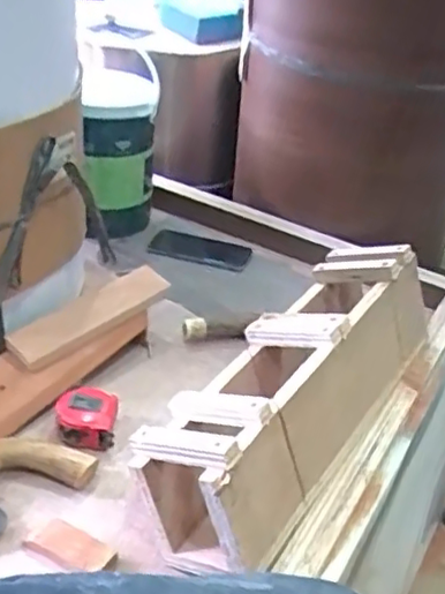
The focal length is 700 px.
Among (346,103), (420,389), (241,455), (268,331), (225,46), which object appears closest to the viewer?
(241,455)

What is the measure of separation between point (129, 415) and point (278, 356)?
0.640 feet

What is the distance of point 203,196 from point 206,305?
0.835ft

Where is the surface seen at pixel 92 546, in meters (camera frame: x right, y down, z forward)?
(-0.118, 0.226, 0.636)

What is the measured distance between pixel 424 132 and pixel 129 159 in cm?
45.6

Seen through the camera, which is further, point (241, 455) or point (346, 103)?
point (346, 103)

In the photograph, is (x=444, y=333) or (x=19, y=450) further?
(x=444, y=333)

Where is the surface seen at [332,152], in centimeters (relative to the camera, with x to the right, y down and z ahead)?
(18.5, -24.1, 118.3)

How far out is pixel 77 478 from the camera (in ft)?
2.31

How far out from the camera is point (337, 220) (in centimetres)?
131.9

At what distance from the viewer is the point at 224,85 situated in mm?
1241

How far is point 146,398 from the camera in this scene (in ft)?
2.68

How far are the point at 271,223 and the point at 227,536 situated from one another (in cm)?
66.4

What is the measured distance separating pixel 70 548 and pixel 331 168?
807 mm

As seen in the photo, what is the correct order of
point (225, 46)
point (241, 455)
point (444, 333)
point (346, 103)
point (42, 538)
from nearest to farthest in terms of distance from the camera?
point (241, 455)
point (42, 538)
point (444, 333)
point (346, 103)
point (225, 46)

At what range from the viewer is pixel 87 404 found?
0.76 m

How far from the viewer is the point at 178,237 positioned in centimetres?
111.0

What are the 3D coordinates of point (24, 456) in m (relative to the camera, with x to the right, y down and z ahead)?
(-0.197, 0.159, 0.708)

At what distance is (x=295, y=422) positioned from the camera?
635mm

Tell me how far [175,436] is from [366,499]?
0.22m

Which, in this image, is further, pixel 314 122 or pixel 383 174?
pixel 383 174

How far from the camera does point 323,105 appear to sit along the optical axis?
3.370 feet

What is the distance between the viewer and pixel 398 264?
80.6 centimetres
